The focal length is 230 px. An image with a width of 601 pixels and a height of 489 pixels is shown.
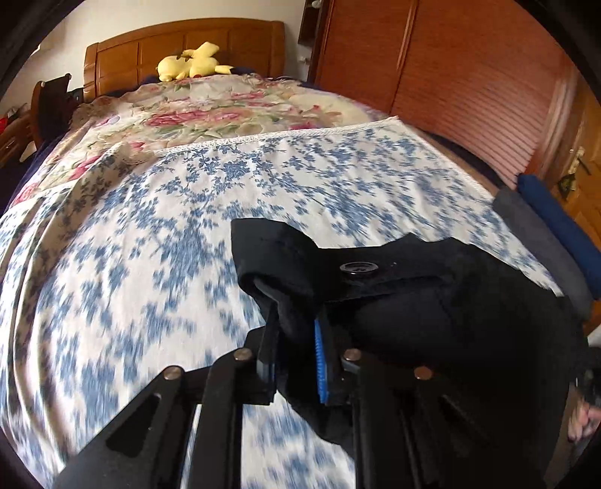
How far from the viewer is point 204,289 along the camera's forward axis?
213 mm

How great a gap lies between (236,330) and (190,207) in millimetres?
194

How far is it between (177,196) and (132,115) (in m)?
0.743

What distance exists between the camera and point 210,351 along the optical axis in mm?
171

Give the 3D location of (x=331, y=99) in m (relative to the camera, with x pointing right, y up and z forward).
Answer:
(0.120, 0.557, 0.721)

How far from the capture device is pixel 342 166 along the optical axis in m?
0.427

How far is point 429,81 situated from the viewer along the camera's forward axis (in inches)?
24.78

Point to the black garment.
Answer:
(432,312)

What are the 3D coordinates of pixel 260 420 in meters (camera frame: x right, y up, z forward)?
(-0.029, -0.127, 0.137)

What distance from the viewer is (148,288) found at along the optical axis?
0.201 metres

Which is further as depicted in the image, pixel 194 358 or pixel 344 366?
pixel 194 358

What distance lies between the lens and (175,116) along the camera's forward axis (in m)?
0.621

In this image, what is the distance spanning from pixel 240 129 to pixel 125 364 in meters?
0.559

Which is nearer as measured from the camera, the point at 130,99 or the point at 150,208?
the point at 150,208

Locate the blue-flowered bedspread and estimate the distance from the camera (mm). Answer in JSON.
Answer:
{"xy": [131, 263], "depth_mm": 216}

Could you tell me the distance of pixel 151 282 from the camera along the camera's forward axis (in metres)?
0.206

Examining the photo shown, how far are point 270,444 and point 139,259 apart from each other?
0.232m

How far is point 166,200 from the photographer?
0.298 m

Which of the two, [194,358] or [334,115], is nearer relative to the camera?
[194,358]

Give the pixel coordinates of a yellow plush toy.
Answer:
(190, 59)
